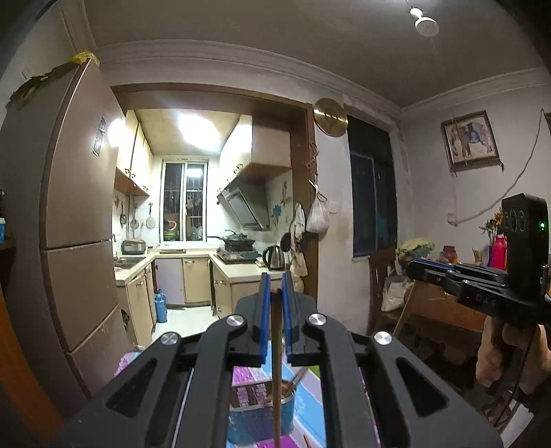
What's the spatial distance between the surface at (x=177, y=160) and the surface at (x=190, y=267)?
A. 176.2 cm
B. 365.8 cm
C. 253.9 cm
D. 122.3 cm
A
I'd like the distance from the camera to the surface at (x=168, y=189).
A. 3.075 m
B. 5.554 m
A
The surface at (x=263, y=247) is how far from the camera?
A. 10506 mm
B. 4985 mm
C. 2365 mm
C
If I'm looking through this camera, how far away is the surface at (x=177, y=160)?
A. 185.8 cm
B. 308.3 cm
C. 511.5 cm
B
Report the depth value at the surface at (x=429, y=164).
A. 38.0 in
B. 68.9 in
B
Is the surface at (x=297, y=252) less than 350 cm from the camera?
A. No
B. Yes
B
